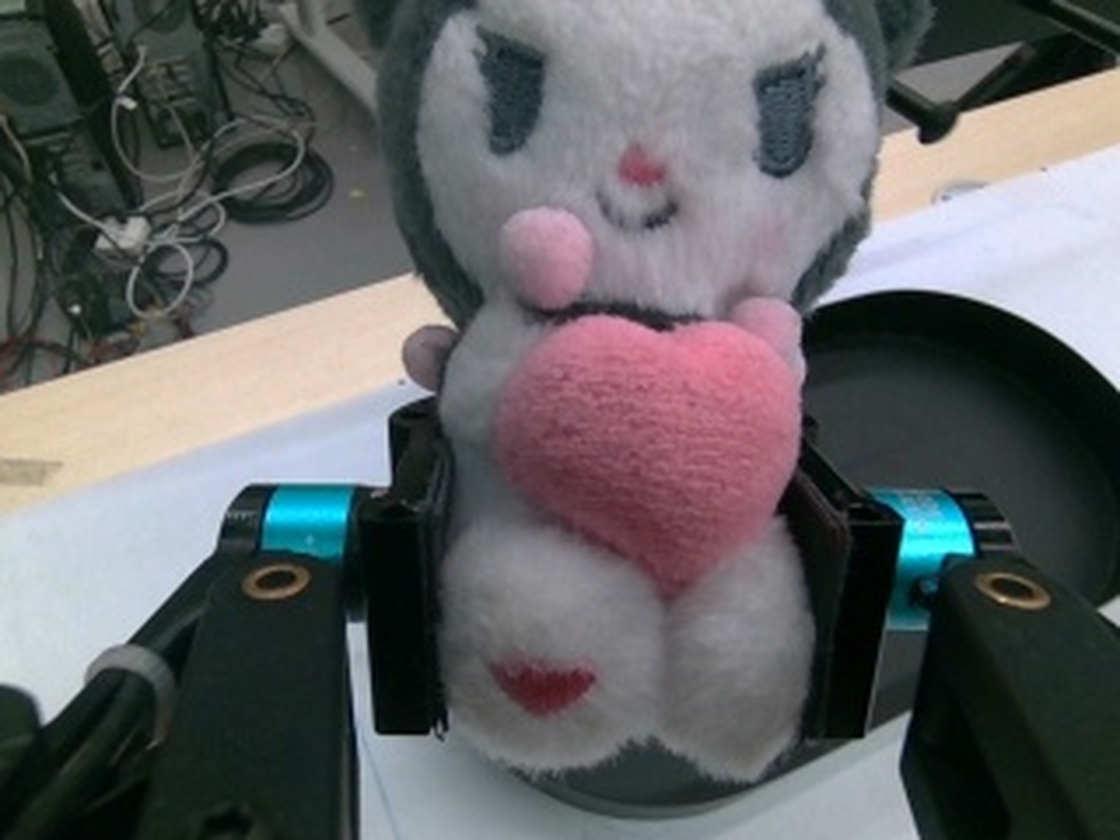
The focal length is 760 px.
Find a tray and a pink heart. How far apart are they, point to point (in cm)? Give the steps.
Tray: pixel (988, 435), depth ≈ 33.2 cm
Pink heart: pixel (649, 435), depth ≈ 5.7 cm
Gap across the image ≈ 19.6 cm
Depth gap = 33.2 − 5.7 = 27.5 cm
Total distance = √(gap across the image² + depth gap²) = √(19.6² + 27.5²) = 33.8 cm
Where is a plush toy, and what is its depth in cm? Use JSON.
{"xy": [621, 351], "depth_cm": 5.9}
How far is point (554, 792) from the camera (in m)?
0.238
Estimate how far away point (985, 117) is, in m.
0.512
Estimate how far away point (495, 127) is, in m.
0.065
